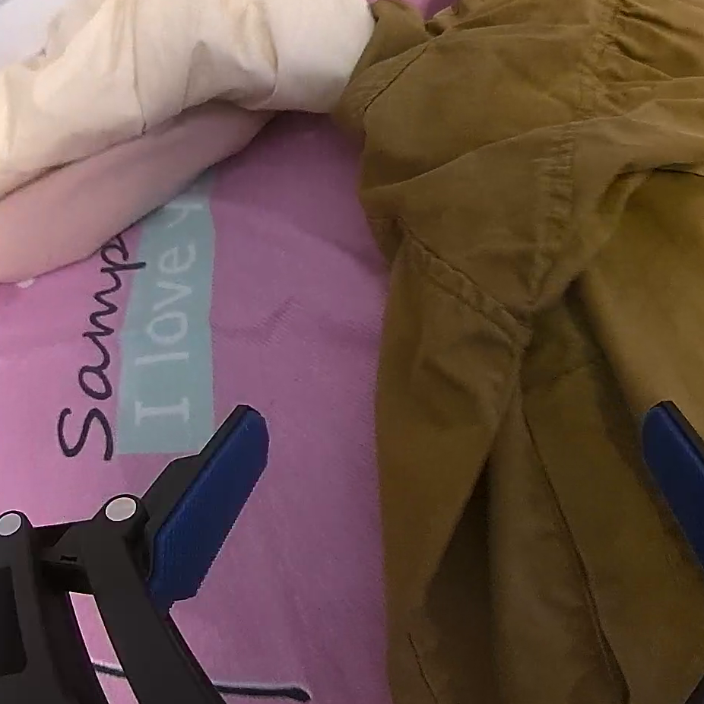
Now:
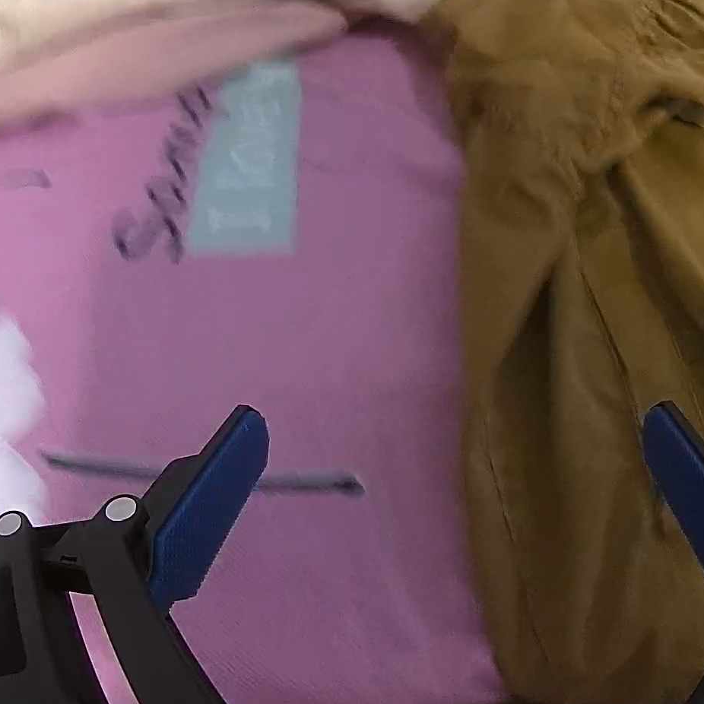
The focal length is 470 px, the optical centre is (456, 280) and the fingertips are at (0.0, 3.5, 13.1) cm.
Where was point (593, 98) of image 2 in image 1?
[529, 208]
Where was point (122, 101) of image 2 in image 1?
[47, 261]
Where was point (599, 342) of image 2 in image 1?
[552, 538]
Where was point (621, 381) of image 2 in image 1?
[578, 582]
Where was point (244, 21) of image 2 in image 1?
[142, 154]
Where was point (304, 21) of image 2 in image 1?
[207, 137]
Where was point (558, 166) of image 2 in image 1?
[486, 324]
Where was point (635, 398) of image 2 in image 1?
[596, 599]
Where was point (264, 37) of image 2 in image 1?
[168, 167]
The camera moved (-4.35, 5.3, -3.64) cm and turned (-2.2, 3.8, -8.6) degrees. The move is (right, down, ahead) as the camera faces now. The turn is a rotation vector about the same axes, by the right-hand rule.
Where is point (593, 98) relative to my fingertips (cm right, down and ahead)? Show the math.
Same point in image 1: (529, 208)
Lens distortion: too large to triangulate
Estimated depth ≈ 19.7 cm
Right of the camera ≈ 6.3 cm
Down from the camera ≈ -8.3 cm
Offset = (right, down, depth) − fingertips = (6.3, -8.3, 19.7) − (0.0, 3.5, 13.1) = (6.3, -11.8, 6.6) cm
Between the fingers? no
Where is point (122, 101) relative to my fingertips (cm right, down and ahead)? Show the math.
Same point in image 1: (47, 261)
Lens distortion: too large to triangulate
Estimated depth ≈ 21.1 cm
Right of the camera ≈ -19.7 cm
Down from the camera ≈ -10.6 cm
Offset = (right, down, depth) − fingertips = (-19.7, -10.6, 21.1) − (0.0, 3.5, 13.1) = (-19.7, -14.1, 8.0) cm
Between the fingers? no
